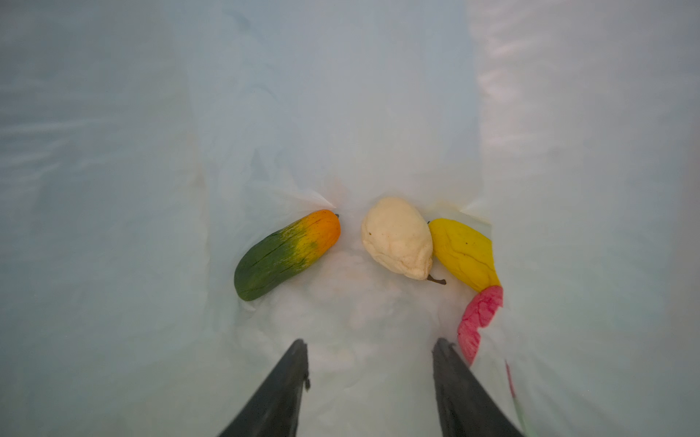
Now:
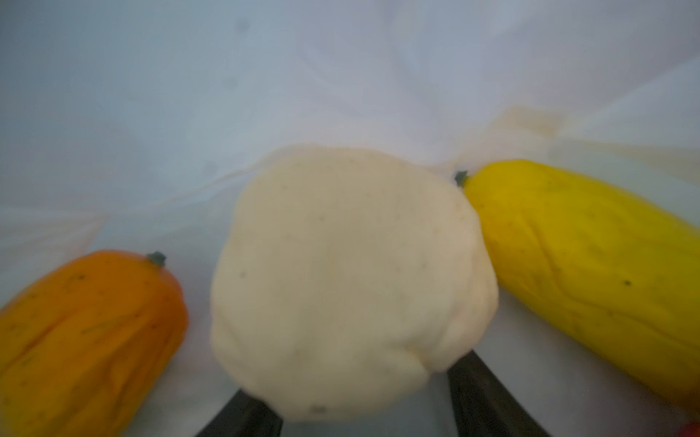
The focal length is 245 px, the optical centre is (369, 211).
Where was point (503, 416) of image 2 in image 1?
on the gripper
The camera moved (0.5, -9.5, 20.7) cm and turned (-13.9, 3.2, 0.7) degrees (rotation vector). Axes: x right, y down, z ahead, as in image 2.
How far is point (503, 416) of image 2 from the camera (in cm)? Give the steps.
Match in image 1: it moves with the camera, so can't triangulate
Depth: about 6.0 cm
